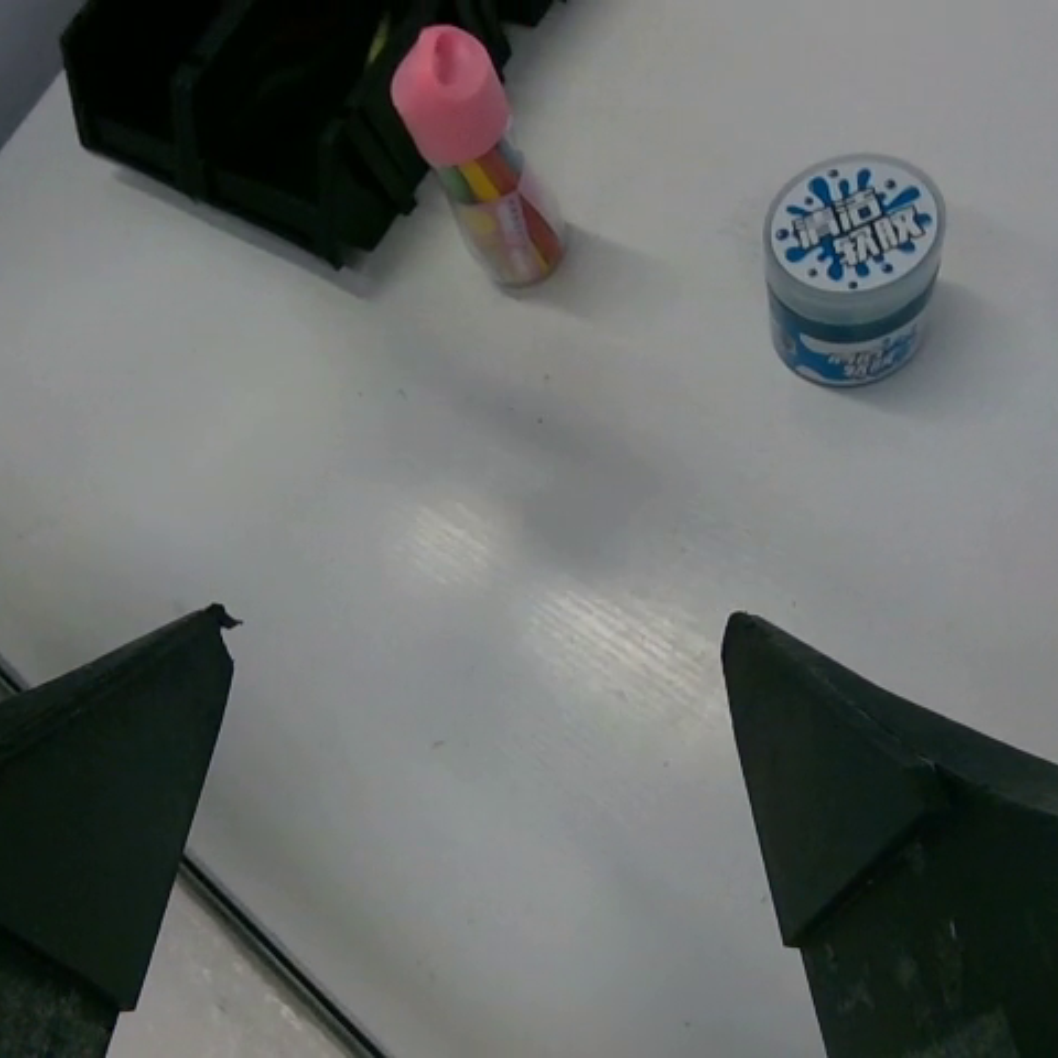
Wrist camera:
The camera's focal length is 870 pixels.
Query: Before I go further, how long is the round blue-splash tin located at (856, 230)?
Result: 8.9 centimetres
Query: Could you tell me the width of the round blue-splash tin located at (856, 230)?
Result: 5.9 centimetres
